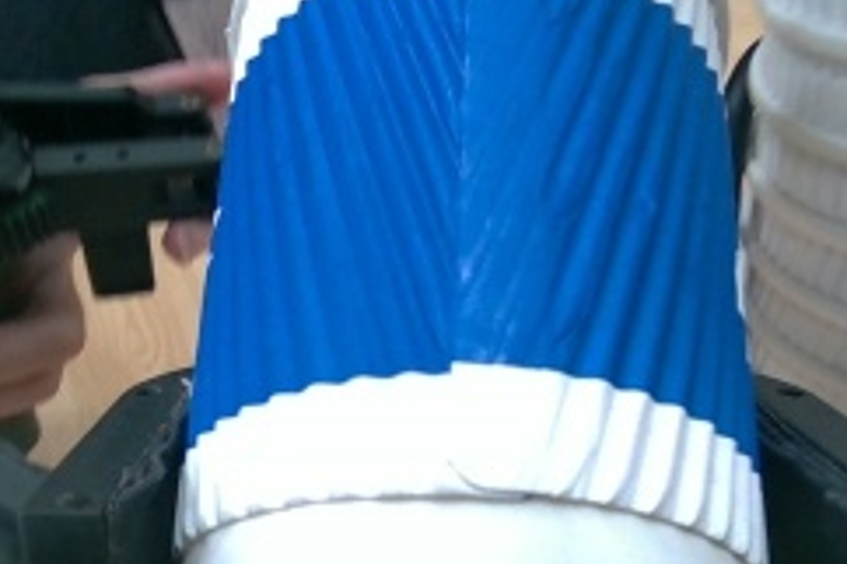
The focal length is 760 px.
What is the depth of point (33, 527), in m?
0.067
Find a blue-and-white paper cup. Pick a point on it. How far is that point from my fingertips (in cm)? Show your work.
Where the fingertips would meet: pixel (453, 432), depth ≈ 11.2 cm
Blue-and-white paper cup: pixel (474, 541), depth ≈ 5.8 cm
Forward = object depth - fingertip depth = 5.8 - 11.2 = -5.4 cm
Right of the fingertips ≈ -0.3 cm
Down from the fingertips ≈ 0.4 cm
Distance = √(forward² + right² + down²) = √((-5.4)² + (-0.3)² + 0.4²) = 5.4 cm
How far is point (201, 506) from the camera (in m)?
0.069
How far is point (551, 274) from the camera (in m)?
0.065
